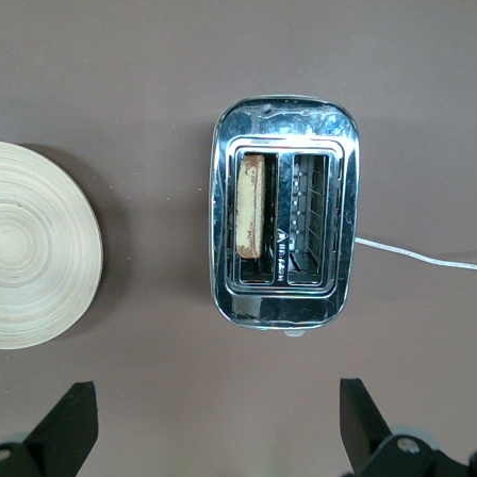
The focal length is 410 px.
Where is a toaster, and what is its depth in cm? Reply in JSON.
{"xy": [284, 163], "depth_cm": 42.1}
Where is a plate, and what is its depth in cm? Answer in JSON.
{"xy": [3, 241], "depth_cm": 60.8}
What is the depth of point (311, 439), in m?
0.685
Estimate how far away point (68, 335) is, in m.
0.650
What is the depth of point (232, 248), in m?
0.440
